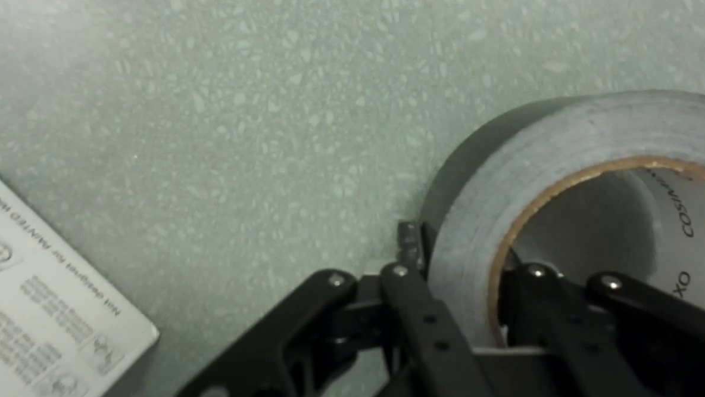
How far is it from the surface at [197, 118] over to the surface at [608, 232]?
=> 189 millimetres
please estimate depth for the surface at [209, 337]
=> 233 millimetres
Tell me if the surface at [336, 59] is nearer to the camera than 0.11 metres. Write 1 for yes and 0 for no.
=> 0
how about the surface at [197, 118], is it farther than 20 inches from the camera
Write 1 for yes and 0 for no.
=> 0
